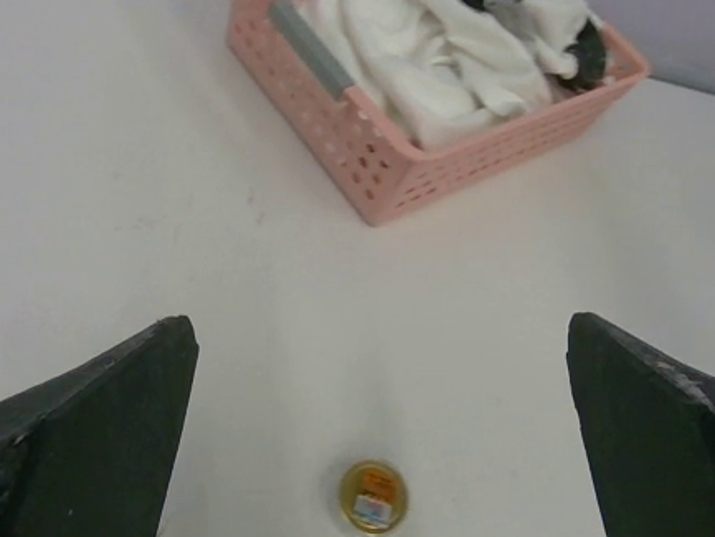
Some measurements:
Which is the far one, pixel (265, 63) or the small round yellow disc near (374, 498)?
pixel (265, 63)
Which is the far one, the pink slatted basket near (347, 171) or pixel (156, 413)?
pink slatted basket near (347, 171)
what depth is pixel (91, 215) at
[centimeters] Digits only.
36.7
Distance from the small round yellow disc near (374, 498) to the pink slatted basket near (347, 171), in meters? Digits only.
0.204
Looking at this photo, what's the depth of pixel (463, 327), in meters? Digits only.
0.412
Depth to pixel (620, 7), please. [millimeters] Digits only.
653
